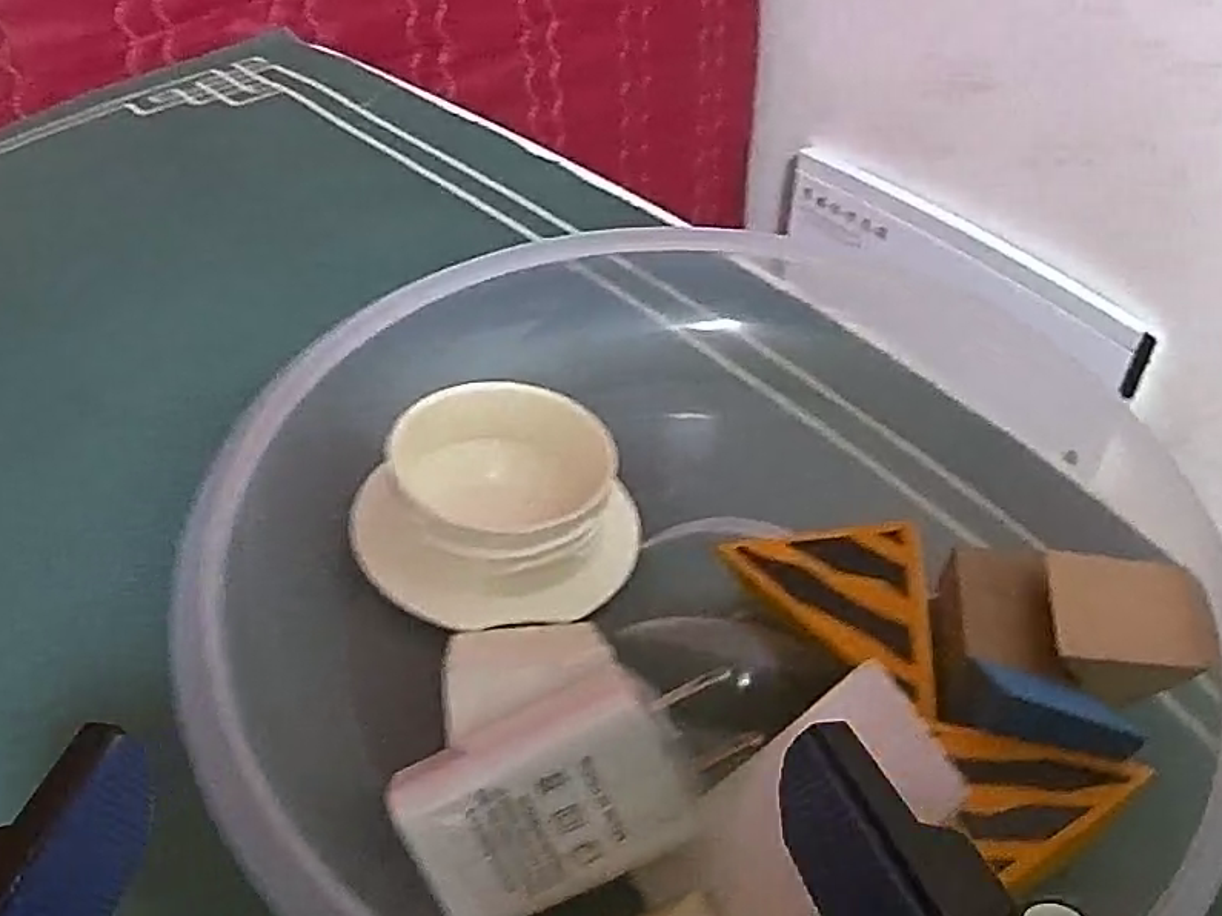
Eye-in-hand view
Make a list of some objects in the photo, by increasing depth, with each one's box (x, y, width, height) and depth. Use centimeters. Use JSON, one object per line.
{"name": "wooden block", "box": [936, 725, 218, 166], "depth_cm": 12.9}
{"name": "blue block", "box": [945, 658, 199, 101], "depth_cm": 13.8}
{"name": "wooden block", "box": [1045, 553, 174, 152], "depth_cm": 16.0}
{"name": "wooden block", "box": [443, 622, 173, 125], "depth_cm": 16.0}
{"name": "wooden block", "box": [719, 523, 219, 196], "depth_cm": 16.4}
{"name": "wooden block", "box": [931, 547, 133, 148], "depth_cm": 17.7}
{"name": "white toy cup", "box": [386, 381, 232, 195], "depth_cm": 20.4}
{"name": "white power strip", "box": [782, 146, 374, 252], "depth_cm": 85.9}

